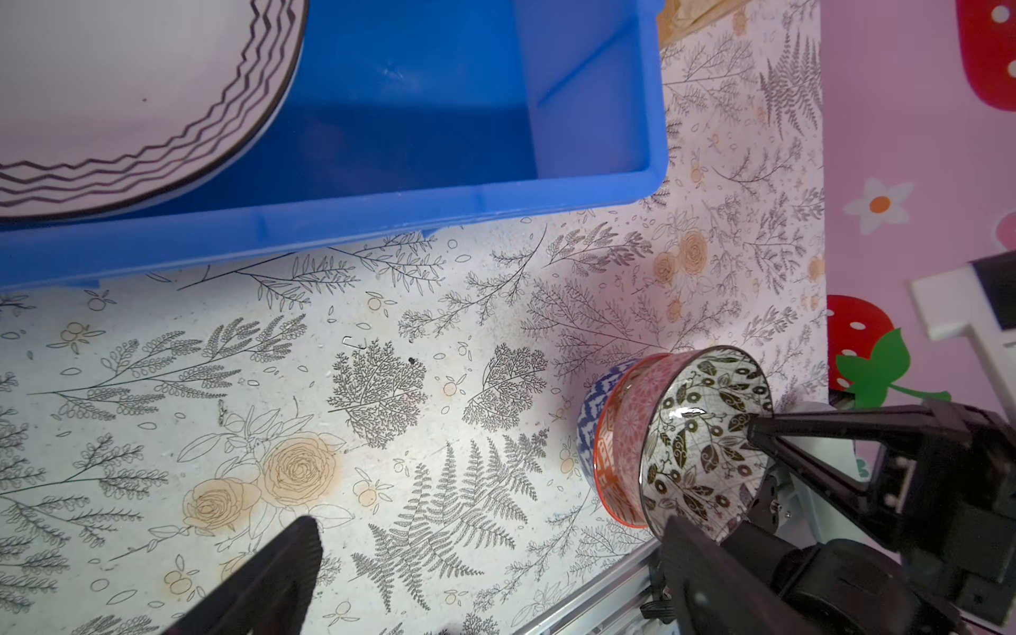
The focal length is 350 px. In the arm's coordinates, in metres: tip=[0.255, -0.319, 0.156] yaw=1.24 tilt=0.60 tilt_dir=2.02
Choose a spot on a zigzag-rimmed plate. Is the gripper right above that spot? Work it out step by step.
Zigzag-rimmed plate: pixel (143, 89)
Spot straight below the gripper: (387, 406)
Offset right in the image ≈ -0.102 m
Offset up in the image ≈ 0.144 m
Image right, in the arm's axes = (cos(yaw), sin(yaw)) = (cos(1.24), sin(1.24)) = (0.325, 0.946)
Image up, in the arm's axes = (-sin(yaw), cos(yaw)) = (-0.946, 0.325)
Move = offset right * image right + offset up * image up = -0.102 * (0.325, 0.946) + 0.144 * (-0.946, 0.325) = (-0.169, -0.050) m
Target = tip + move = (0.255, -0.319) + (-0.169, -0.050) = (0.086, -0.369) m
Distance to move = sqrt((-0.169)^2 + (-0.050)^2) = 0.176 m
Lined up (within 0.02 m)? 0.176 >= 0.02, so no
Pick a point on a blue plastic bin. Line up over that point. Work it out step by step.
Blue plastic bin: pixel (460, 111)
Spot straight below the gripper: (387, 406)
Offset right in the image ≈ 0.046 m
Offset up in the image ≈ 0.174 m
Image right, in the arm's axes = (cos(yaw), sin(yaw)) = (cos(1.24), sin(1.24)) = (0.325, 0.946)
Image up, in the arm's axes = (-sin(yaw), cos(yaw)) = (-0.946, 0.325)
Move = offset right * image right + offset up * image up = 0.046 * (0.325, 0.946) + 0.174 * (-0.946, 0.325) = (-0.150, 0.100) m
Target = tip + move = (0.255, -0.319) + (-0.150, 0.100) = (0.105, -0.219) m
Distance to move = sqrt((-0.150)^2 + 0.100^2) = 0.180 m
Lined up already (within 0.02 m)? 0.180 >= 0.02, so no
